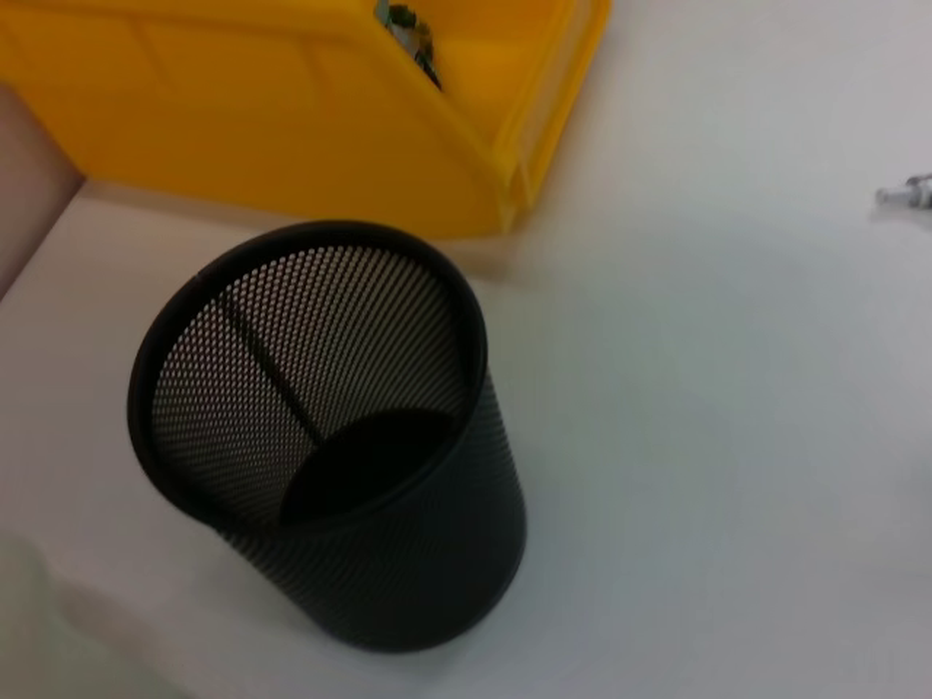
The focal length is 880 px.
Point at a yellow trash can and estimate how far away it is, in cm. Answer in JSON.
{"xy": [291, 117], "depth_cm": 29.9}
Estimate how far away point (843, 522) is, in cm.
26.3
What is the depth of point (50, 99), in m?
0.35
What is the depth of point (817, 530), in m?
0.26
